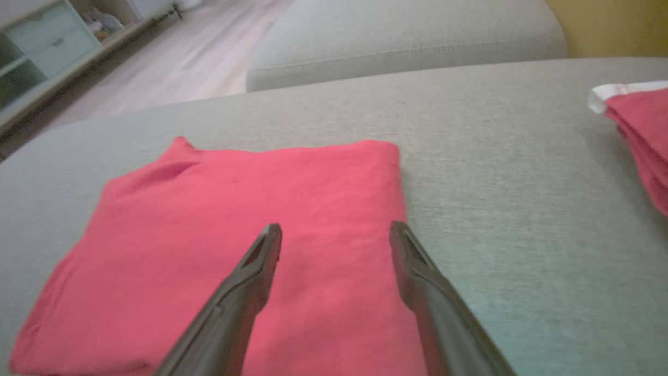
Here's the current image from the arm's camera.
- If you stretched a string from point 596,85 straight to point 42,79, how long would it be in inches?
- 94.7 inches.
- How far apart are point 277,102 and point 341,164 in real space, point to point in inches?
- 7.3 inches.
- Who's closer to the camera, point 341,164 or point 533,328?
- Point 533,328.
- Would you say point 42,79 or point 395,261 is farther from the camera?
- Point 42,79.
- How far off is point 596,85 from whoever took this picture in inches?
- 9.0 inches.
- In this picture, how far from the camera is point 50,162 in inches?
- 13.4 inches.
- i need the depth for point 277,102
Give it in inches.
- 12.2 inches.
